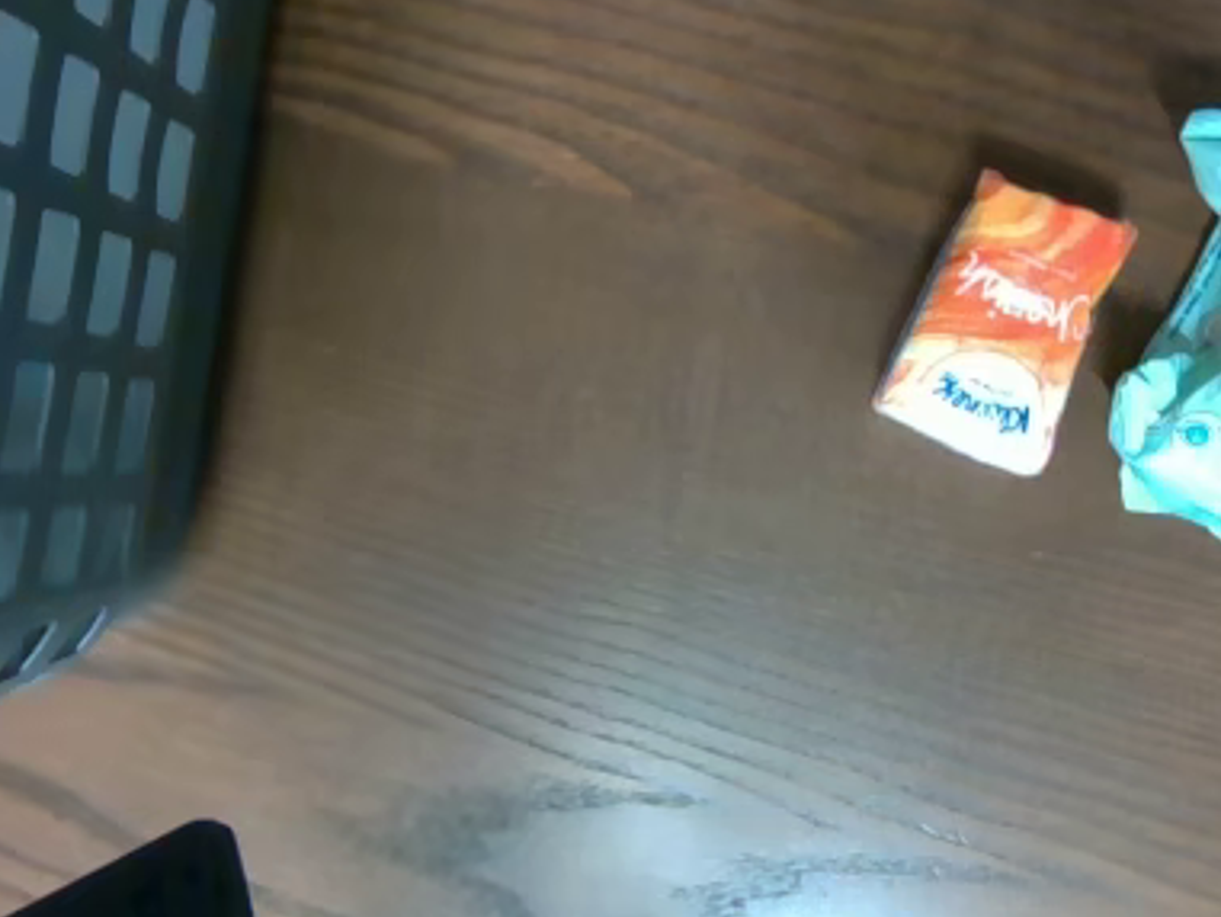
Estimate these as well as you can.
width check, the little orange packet @ (x=979, y=379) vs 4 inches: is it wider
Yes or no? no
how long is the little orange packet @ (x=979, y=379)
Roughly is fine. 3 inches
